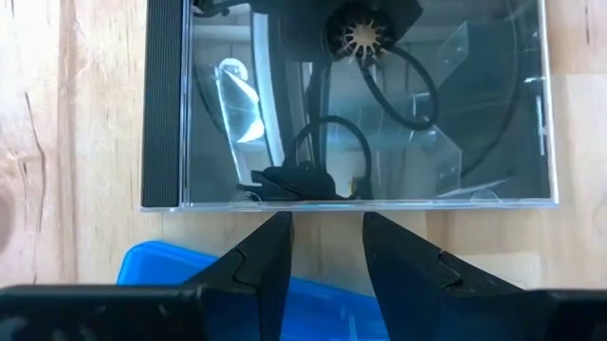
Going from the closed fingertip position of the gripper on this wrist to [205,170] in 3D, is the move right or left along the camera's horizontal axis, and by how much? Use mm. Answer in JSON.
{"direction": "left", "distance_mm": 45}

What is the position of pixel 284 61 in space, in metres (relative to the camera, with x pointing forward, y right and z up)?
(0.111, -0.008, 0.041)

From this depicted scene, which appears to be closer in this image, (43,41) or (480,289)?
(480,289)

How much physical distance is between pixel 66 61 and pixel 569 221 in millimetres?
202

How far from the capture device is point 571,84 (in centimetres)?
12.3

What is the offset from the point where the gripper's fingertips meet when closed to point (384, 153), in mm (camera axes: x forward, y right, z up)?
(1, 18, 26)

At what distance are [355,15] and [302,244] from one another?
87 mm

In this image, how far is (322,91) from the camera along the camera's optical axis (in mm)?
111

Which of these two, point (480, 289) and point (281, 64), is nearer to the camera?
point (480, 289)

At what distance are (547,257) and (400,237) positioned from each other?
0.078 meters

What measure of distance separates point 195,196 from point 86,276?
0.158ft

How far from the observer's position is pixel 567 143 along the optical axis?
12.1 cm

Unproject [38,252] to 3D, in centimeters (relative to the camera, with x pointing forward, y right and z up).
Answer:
(10.7, -9.4, -2.8)

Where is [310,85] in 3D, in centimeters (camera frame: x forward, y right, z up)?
(11.1, 0.2, 3.2)

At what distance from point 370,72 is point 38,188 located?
0.127 meters

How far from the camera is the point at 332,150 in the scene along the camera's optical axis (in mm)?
110

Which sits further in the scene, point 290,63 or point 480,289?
point 290,63

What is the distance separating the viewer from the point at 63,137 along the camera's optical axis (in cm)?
11.1

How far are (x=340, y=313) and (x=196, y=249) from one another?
0.055 m

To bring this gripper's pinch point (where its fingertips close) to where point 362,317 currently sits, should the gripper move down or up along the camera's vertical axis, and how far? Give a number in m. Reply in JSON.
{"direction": "down", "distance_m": 0.032}

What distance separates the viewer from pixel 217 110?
0.358 feet

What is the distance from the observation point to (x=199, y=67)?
110 millimetres

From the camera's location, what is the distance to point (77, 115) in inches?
4.40

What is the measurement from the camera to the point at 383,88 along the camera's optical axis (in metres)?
0.113

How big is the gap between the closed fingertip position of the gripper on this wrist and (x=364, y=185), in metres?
0.018
